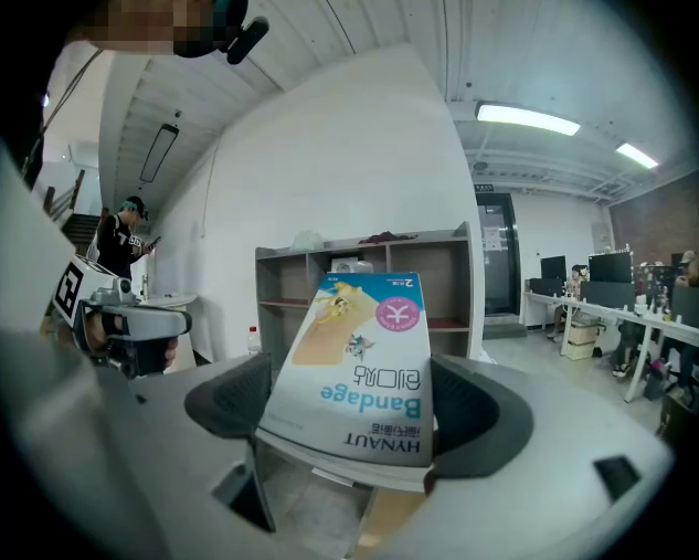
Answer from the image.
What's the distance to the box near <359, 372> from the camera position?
Roughly 0.074 m from the viewpoint.
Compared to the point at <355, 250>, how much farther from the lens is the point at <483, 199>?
About 1.487 m.
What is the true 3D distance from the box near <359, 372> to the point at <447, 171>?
0.766 m
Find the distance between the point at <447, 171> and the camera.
0.535 m from the camera.
